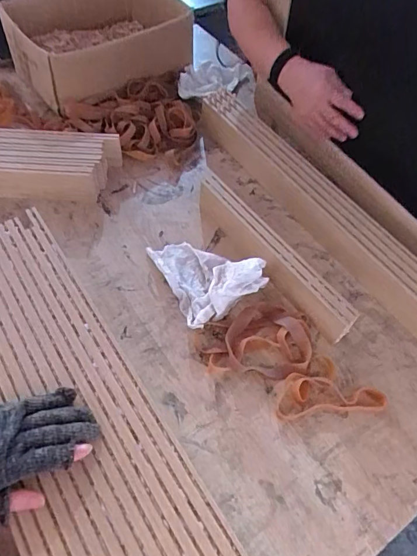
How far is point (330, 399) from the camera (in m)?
0.577
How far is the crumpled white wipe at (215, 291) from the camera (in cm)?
67.4
